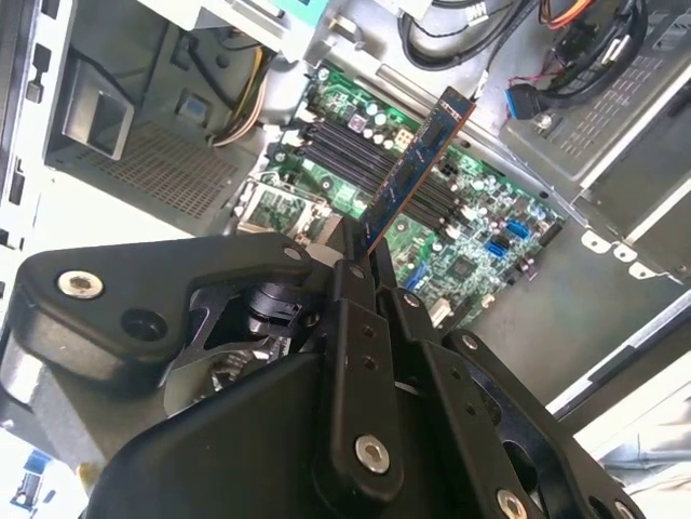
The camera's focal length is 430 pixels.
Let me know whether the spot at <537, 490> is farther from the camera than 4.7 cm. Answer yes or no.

yes

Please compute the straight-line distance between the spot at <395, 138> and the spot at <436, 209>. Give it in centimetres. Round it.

7 cm

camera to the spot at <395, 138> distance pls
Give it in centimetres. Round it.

33 cm

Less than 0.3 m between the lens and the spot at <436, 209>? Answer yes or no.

no

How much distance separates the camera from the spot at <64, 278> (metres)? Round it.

0.07 m

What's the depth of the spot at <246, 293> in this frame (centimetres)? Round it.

10 cm

